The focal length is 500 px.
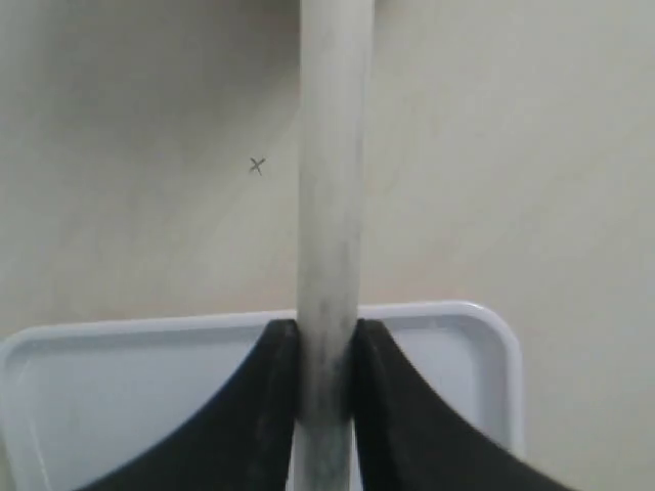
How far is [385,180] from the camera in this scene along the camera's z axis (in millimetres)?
232

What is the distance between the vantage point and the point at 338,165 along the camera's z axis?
0.097m

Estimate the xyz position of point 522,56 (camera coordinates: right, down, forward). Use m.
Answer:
(0.085, -0.072, 0.220)

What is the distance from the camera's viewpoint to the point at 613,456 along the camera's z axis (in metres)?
0.255

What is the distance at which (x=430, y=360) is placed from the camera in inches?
9.71

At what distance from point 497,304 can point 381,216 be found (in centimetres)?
7.0

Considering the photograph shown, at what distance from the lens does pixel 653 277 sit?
235 millimetres

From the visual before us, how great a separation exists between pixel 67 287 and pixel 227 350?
84 millimetres

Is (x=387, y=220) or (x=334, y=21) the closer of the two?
(x=334, y=21)

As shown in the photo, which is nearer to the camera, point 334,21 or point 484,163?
point 334,21

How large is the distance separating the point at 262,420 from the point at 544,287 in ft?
0.650

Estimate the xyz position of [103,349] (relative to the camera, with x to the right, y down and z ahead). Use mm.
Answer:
(-110, 63, 252)

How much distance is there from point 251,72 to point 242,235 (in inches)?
2.95

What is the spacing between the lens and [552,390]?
24.9 cm

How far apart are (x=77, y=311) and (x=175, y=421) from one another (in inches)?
2.93

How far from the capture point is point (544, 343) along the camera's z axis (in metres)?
0.244

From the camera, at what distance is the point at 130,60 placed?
227 mm

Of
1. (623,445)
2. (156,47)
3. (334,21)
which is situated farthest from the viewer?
(623,445)

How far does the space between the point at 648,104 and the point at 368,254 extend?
13.8 cm

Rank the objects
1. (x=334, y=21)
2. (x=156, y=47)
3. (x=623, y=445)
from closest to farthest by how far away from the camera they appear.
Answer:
(x=334, y=21), (x=156, y=47), (x=623, y=445)

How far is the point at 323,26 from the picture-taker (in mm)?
93

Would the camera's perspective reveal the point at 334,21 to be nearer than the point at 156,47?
Yes

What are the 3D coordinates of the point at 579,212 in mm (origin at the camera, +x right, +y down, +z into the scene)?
(115, -5, 231)
